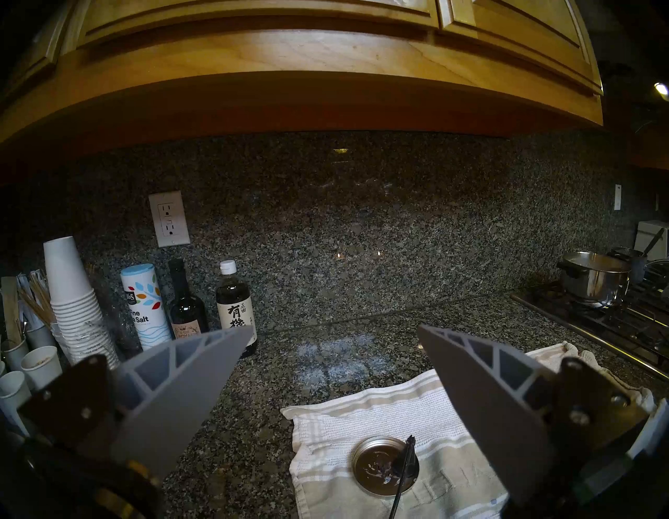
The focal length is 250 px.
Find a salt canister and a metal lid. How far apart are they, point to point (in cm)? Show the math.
Salt canister: at (144, 306), depth: about 46.0 cm
Metal lid: at (385, 465), depth: about 28.0 cm
Offset in the image plane: about 46.6 cm
Depth offset = 46.0 - 28.0 = 18.0 cm
Distance = sqrt(offset in the image plane^2 + depth offset^2) = sqrt(46.6^2 + 18.0^2) = 50.0 cm
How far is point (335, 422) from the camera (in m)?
0.350
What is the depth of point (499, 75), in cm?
29.4
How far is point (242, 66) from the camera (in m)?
0.231
